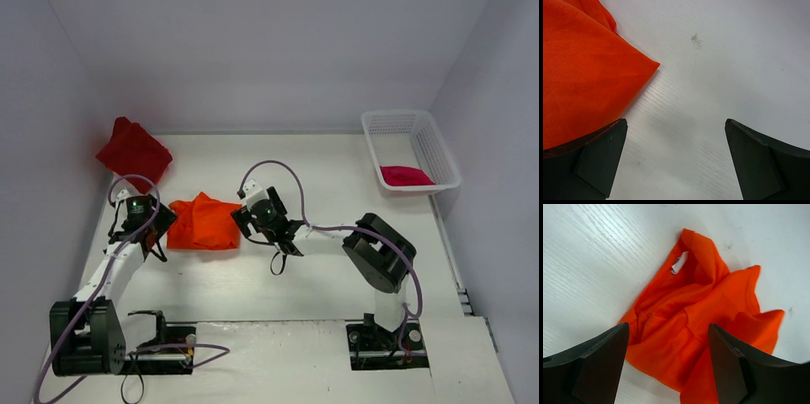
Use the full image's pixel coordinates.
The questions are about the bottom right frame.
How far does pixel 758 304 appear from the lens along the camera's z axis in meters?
0.282

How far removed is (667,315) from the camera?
196 mm

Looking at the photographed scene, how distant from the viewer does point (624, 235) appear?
0.641 ft

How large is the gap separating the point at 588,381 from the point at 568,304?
124 millimetres

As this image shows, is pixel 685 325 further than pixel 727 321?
No

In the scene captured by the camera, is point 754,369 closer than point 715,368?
Yes

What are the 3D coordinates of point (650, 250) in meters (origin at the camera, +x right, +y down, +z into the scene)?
(-0.029, -0.062, 0.210)

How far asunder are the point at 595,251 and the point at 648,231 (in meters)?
0.063

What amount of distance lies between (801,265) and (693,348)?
0.272 m

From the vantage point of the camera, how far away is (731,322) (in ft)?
0.740

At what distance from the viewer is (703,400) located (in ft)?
0.599

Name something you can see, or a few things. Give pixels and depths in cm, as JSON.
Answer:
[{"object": "small white label", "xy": [677, 265], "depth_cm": 21.0}]

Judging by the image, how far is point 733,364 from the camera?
8.4cm

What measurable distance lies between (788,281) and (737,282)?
154mm

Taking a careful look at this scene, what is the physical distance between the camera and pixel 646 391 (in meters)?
0.233

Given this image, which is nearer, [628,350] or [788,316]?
[628,350]

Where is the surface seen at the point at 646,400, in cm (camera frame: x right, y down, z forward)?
(-3.8, 12.6, 23.4)

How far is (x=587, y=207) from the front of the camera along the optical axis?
6.92 inches
